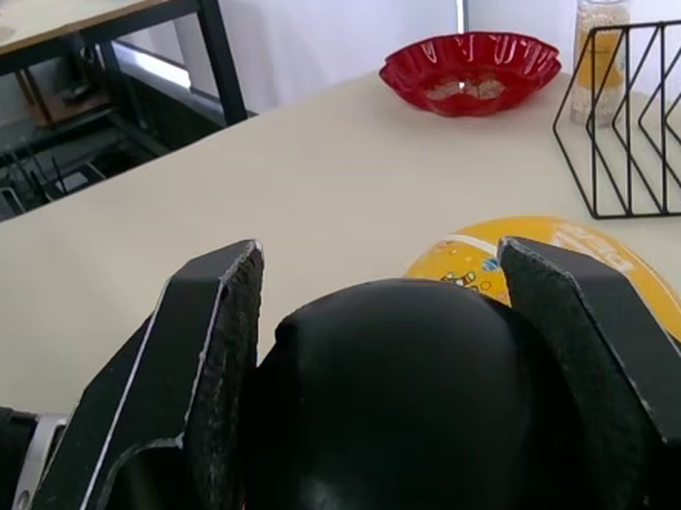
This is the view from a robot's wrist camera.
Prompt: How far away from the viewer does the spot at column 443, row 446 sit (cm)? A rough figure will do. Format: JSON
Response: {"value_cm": 7}

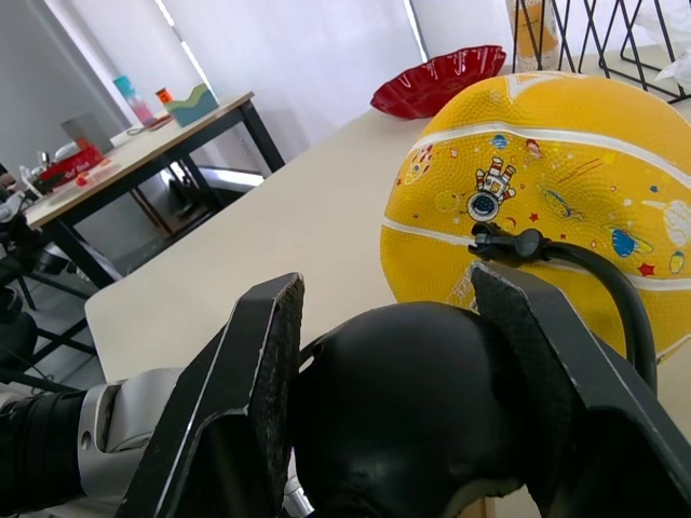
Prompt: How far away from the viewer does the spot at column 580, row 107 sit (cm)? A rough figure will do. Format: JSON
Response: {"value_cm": 19}

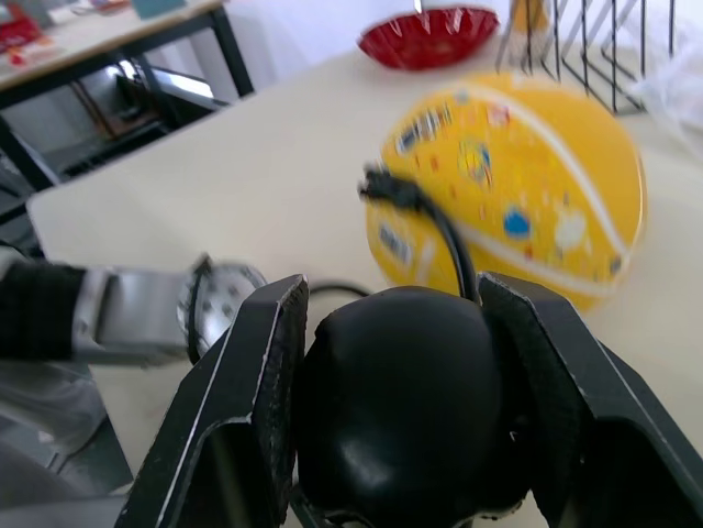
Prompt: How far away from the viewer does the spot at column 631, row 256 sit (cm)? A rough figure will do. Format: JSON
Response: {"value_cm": 24}

